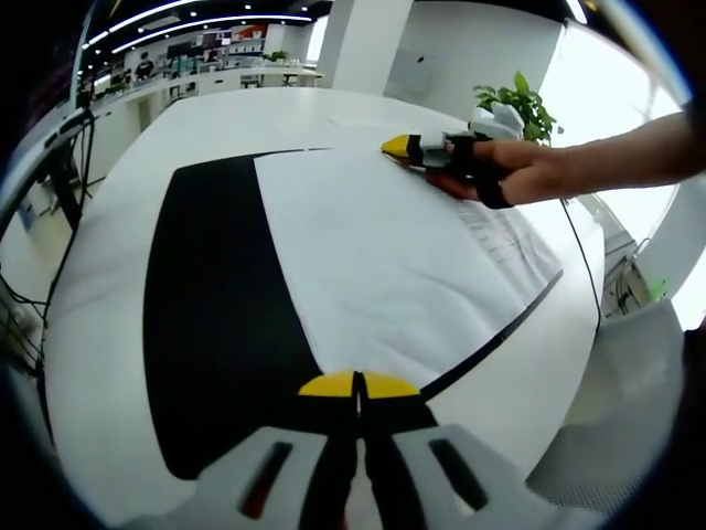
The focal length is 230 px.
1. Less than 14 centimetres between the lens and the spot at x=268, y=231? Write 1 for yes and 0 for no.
0
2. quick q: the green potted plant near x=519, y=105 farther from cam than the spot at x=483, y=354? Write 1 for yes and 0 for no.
1
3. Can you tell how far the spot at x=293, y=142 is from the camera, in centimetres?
It's about 30.8 centimetres away.
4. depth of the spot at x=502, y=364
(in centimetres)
14.3 centimetres from the camera.
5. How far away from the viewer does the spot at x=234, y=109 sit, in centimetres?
Approximately 41.5 centimetres.
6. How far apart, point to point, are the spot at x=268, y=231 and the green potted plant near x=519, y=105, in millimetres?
Straight line: 991 millimetres.
